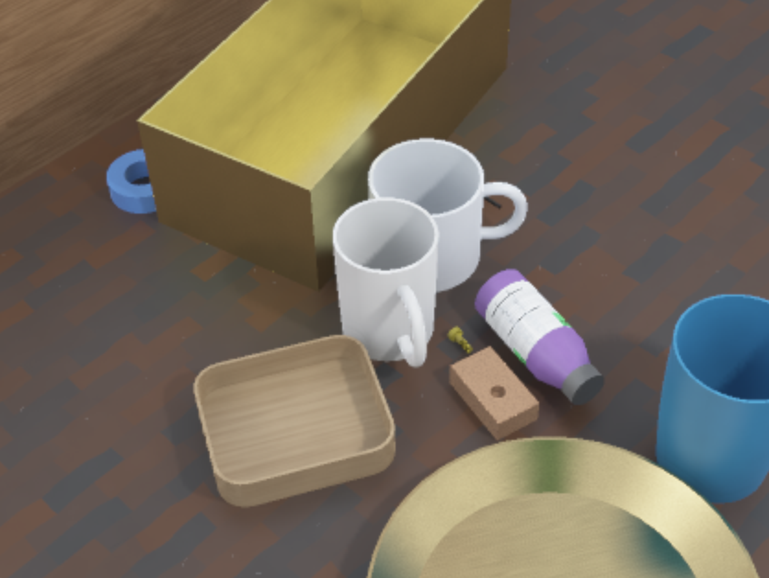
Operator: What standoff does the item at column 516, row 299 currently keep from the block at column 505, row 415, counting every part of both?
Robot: About 0.014 m.
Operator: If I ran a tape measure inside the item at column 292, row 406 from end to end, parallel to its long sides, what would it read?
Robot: About 0.128 m.
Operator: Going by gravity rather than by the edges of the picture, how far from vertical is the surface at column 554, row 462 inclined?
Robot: About 48°.
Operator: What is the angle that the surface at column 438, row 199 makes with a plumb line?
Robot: About 0°.
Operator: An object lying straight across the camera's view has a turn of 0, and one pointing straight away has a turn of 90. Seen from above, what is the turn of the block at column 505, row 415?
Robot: About 59°.
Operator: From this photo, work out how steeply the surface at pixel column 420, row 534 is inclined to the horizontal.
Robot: About 42°.
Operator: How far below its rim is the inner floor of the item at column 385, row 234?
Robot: About 0.100 m.
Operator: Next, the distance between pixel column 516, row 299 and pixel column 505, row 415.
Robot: About 0.096 m.
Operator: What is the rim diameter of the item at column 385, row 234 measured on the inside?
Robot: About 0.073 m.
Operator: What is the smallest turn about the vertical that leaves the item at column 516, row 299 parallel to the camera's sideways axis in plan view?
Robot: About 59°.
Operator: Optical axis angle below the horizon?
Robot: About 48°.
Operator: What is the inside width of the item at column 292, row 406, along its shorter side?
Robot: About 0.108 m.
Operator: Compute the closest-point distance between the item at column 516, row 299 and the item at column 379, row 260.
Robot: About 0.032 m.
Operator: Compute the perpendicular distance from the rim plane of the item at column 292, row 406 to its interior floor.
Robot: About 0.026 m.
